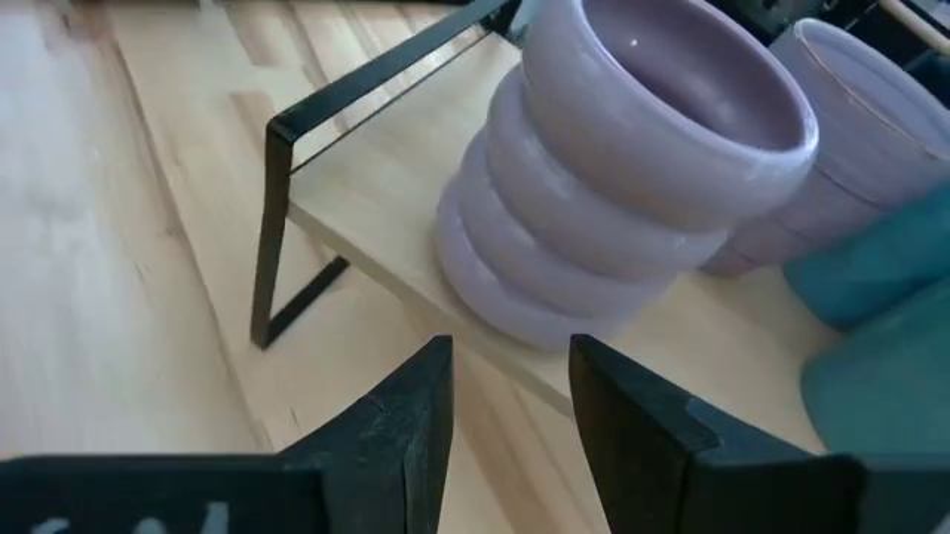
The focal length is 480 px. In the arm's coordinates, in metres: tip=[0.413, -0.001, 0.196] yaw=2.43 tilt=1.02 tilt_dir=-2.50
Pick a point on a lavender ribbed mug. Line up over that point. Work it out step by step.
Lavender ribbed mug: pixel (644, 143)
Spot straight below the gripper: (367, 509)
Offset right in the image ~ 0.020 m
Offset up in the image ~ 0.041 m
Image right, in the arm's axes = (cos(yaw), sin(yaw)) = (cos(2.43), sin(2.43)) = (-0.757, 0.653)
Image up, in the arm's axes = (-sin(yaw), cos(yaw)) = (-0.653, -0.757)
Move = offset right * image right + offset up * image up = 0.020 * (-0.757, 0.653) + 0.041 * (-0.653, -0.757) = (-0.042, -0.018) m
New position = tip + move = (0.413, -0.001) + (-0.042, -0.018) = (0.371, -0.019) m
Distance to move = sqrt((-0.042)**2 + (-0.018)**2) = 0.046 m
Lined up before the move (within 0.02 m)? 0.046 >= 0.02, so no
